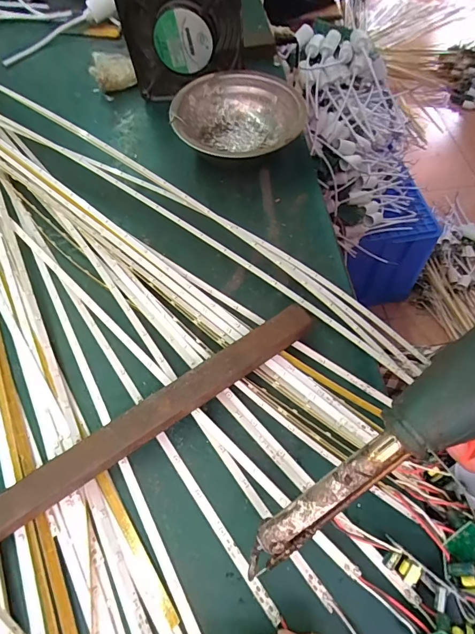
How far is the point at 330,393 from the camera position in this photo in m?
0.26

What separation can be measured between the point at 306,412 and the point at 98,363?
6.03 inches

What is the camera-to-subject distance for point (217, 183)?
1.233 feet

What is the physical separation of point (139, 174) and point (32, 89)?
10.70 inches

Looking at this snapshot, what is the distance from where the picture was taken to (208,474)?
0.799 ft

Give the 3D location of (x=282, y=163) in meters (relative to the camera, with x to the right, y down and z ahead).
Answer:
(0.044, -0.148, 0.373)

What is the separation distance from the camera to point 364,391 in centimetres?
26.6

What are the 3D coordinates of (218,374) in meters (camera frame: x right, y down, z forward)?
(-0.012, 0.037, 0.251)

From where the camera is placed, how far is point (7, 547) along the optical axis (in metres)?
0.23

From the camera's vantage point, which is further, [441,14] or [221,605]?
[441,14]

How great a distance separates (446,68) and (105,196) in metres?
1.94

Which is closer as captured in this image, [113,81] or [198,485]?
[198,485]

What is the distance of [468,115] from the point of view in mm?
1584

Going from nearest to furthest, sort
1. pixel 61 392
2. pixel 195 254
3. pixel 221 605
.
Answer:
pixel 221 605 → pixel 61 392 → pixel 195 254

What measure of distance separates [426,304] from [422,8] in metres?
1.75

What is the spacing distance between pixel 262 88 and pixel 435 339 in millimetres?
917

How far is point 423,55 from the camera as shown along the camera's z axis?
71.26 inches

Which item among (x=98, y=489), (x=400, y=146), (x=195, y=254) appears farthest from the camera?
(x=400, y=146)

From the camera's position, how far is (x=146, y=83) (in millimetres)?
439

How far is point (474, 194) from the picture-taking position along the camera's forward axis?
1376mm

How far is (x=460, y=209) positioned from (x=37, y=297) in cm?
142.6

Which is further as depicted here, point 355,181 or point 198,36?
point 355,181

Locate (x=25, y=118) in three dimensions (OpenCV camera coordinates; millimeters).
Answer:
(-225, -211, 411)
